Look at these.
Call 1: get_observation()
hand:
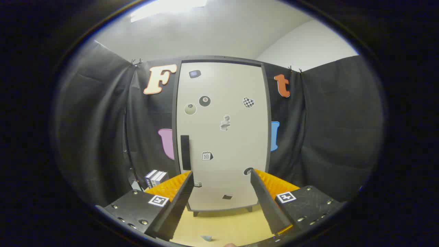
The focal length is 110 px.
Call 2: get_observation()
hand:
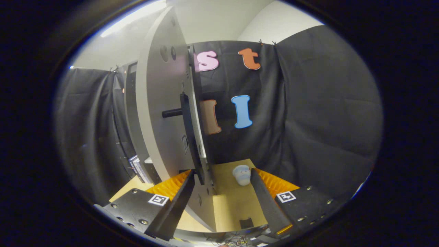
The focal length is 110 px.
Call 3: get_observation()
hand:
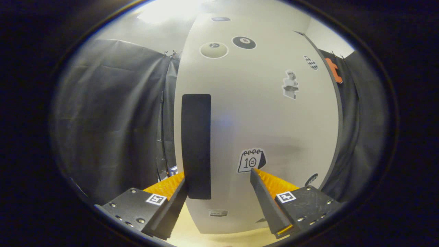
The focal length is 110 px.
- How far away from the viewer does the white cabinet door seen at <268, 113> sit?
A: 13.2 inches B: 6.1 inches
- B: 6.1 inches
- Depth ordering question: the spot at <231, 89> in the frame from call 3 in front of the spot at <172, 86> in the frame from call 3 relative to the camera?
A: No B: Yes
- B: Yes
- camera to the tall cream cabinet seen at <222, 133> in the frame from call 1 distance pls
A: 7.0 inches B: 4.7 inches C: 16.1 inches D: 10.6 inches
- C: 16.1 inches
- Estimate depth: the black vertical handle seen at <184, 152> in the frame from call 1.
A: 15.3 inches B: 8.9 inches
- A: 15.3 inches
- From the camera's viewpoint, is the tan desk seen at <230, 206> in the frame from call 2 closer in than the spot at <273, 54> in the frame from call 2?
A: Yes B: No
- A: Yes
